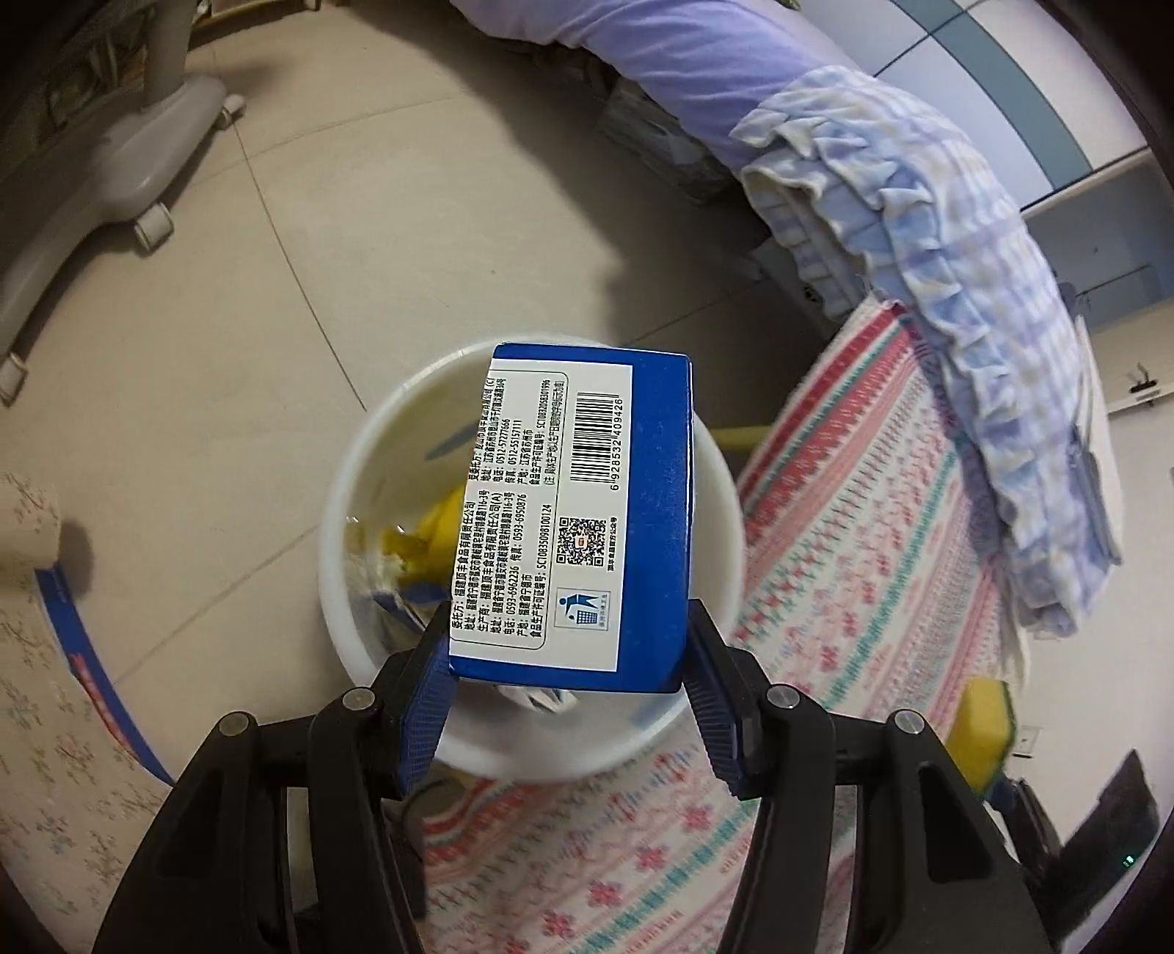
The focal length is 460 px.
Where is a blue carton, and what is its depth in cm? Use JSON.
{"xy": [579, 514], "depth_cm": 9.7}
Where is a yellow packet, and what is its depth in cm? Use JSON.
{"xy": [434, 539], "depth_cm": 25.0}
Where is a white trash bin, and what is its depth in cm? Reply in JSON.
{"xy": [352, 470], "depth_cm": 15.6}
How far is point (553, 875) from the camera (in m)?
0.17
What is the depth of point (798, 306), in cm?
80.8
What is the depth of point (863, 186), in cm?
28.1
